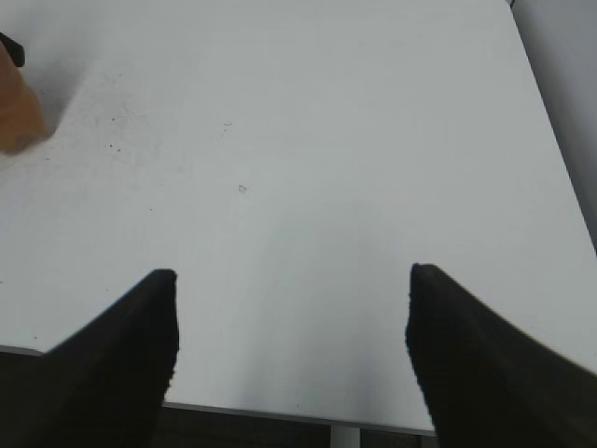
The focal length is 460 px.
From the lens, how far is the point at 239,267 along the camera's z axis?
14.24 inches

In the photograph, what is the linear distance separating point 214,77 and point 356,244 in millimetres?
246

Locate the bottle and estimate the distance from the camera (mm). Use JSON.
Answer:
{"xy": [17, 106], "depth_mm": 375}

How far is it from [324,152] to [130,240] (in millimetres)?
192

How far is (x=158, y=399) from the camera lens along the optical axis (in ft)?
0.34

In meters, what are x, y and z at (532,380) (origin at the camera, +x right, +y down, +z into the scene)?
(0.035, 0.026, 0.071)

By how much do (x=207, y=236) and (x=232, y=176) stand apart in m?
0.07

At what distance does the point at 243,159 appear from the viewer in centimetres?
42.8

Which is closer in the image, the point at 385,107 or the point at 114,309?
the point at 114,309

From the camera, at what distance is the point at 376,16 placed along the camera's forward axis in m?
0.59

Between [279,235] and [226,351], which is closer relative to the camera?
[226,351]

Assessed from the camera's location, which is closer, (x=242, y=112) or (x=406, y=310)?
(x=406, y=310)

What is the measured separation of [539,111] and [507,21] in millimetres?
173

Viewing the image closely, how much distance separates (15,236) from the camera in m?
0.36

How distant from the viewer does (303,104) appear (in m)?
0.48

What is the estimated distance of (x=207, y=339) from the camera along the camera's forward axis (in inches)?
12.86

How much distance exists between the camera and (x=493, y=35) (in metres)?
0.58

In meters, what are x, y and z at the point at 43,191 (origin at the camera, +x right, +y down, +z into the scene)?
(-0.217, -0.013, 0.388)
